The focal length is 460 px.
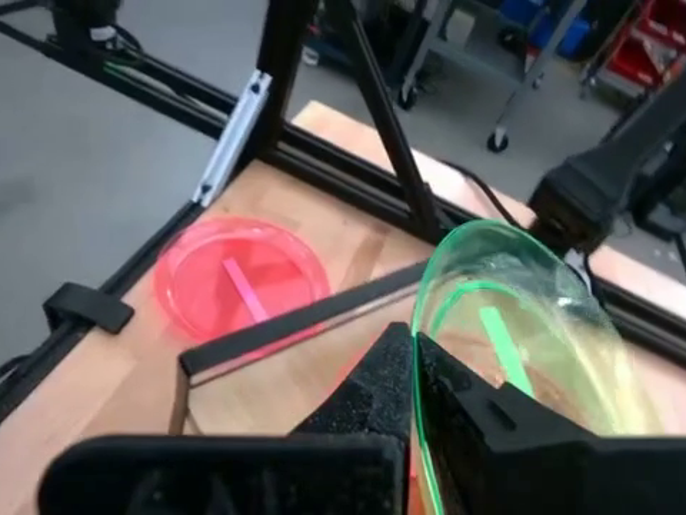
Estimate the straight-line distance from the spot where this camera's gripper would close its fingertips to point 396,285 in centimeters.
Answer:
13.5

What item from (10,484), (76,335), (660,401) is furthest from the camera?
(660,401)

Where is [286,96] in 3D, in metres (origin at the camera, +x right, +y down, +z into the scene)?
(-0.060, -0.173, 0.501)

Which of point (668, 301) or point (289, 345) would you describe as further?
point (668, 301)

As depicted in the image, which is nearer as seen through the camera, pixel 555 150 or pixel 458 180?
pixel 458 180

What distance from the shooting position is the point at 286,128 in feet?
1.912

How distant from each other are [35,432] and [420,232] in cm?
40.5

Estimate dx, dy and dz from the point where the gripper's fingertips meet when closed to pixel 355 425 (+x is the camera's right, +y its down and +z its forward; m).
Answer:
(-0.013, 0.003, -0.048)

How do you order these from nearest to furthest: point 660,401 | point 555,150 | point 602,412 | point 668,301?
point 602,412
point 660,401
point 668,301
point 555,150

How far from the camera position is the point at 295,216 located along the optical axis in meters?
0.511

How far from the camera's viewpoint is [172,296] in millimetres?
394

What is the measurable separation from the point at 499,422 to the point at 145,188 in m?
1.707

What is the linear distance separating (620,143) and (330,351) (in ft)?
1.273

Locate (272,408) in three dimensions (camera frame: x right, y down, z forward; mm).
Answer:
(-31, 67, 207)

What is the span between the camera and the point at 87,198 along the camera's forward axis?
149.3 cm

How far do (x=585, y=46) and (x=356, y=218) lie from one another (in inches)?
150.86

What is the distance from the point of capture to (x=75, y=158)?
1.595 m

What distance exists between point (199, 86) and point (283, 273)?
29.5cm

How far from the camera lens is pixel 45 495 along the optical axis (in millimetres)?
38

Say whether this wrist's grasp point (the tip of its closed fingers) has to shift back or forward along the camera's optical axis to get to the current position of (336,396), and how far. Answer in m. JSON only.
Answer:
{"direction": "back", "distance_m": 0.039}

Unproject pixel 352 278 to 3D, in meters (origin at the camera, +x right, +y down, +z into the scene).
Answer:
(0.010, 0.021, 0.477)

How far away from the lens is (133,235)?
1449 mm

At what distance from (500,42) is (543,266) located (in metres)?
2.921

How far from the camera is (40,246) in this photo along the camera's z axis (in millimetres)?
1327

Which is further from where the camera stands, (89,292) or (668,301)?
(668,301)

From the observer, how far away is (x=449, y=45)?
238.1 cm

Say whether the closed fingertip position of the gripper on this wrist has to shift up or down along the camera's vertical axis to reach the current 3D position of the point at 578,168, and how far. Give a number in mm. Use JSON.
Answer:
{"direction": "up", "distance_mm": 111}
